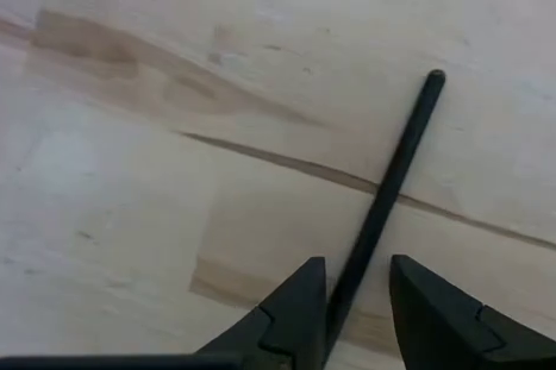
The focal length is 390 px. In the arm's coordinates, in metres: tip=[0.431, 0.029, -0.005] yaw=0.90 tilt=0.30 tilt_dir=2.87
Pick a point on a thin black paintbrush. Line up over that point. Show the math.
Thin black paintbrush: pixel (385, 195)
Going straight down, the gripper lands at: (366, 279)
Error right in the image ≈ 0.005 m
Error up in the image ≈ 0.024 m
Image right, in the arm's axes = (cos(yaw), sin(yaw)) = (cos(0.90), sin(0.90)) = (0.622, 0.783)
Image up, in the arm's axes = (-sin(yaw), cos(yaw)) = (-0.783, 0.622)
Move = error right · image right + error up · image up = 0.005 · (0.622, 0.783) + 0.024 · (-0.783, 0.622) = (-0.016, 0.019) m
New position = tip + move = (0.431, 0.029) + (-0.016, 0.019) = (0.415, 0.048) m
Distance to move = √((-0.016)² + 0.019²) = 0.025 m
Already lined up (within 0.02 m)? 0.025 ≥ 0.02, so no
